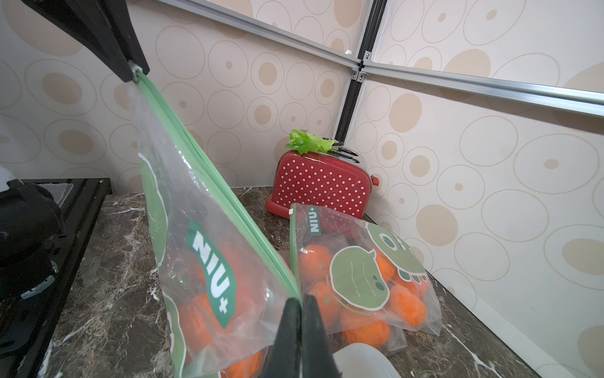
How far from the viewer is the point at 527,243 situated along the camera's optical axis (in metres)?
0.431

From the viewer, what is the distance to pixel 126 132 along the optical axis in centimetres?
53.5

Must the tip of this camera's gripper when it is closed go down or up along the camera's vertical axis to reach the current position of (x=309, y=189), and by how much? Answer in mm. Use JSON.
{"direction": "up", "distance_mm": 46}

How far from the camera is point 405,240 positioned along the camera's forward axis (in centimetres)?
64.6

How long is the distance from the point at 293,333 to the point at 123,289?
1.343ft

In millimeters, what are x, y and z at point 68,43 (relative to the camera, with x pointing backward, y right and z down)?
(-423, -467, -268)

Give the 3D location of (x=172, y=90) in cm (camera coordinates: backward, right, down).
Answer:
(-53.8, -32.8, -23.0)

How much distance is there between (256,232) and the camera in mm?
108

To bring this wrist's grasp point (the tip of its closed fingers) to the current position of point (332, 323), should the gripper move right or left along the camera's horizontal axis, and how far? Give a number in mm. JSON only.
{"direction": "right", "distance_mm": 44}

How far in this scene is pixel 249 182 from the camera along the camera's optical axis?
2.540 ft

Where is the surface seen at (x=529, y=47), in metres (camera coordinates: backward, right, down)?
(-0.408, 0.442, -0.254)

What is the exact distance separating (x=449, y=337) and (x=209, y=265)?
49.6 centimetres

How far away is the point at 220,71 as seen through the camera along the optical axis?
56.7 centimetres

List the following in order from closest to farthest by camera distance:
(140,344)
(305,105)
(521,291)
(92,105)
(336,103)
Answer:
(140,344), (521,291), (92,105), (305,105), (336,103)

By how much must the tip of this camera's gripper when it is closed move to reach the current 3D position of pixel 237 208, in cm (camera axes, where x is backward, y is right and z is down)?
(-2.1, -3.6, -4.0)

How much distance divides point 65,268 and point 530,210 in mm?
858

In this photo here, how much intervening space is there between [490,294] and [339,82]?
2.308ft

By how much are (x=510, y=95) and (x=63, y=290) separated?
832 millimetres

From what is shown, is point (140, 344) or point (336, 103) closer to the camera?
point (140, 344)

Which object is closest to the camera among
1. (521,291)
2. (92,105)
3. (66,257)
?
(66,257)

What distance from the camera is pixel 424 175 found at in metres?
0.597

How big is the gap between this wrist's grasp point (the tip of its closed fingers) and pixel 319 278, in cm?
28.1

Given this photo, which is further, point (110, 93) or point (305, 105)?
point (305, 105)

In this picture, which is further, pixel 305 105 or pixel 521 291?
pixel 305 105

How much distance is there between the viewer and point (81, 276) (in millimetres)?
344

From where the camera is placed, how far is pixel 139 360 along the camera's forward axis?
27.5 cm

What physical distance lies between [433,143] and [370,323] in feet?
1.558
